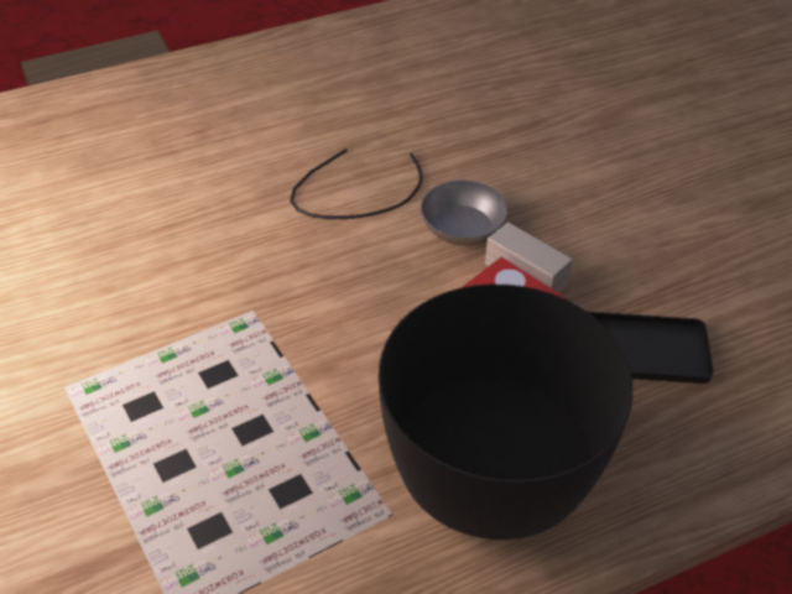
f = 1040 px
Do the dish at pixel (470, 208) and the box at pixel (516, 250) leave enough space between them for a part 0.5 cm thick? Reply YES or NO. YES.
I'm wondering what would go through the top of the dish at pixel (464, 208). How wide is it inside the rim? 9.7 cm.
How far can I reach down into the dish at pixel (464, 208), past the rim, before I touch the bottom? 2.6 cm.
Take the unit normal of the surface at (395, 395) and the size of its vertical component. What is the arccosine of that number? 80 degrees.
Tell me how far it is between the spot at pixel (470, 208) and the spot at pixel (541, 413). 31.1 cm.
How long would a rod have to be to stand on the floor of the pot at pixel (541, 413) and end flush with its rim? 11.8 cm.
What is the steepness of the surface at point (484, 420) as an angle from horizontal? 0 degrees.
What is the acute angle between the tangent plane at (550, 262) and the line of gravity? 90 degrees.
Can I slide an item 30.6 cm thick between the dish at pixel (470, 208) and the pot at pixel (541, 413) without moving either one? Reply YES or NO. NO.
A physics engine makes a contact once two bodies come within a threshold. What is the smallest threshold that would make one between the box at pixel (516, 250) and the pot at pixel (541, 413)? 10.9 cm.
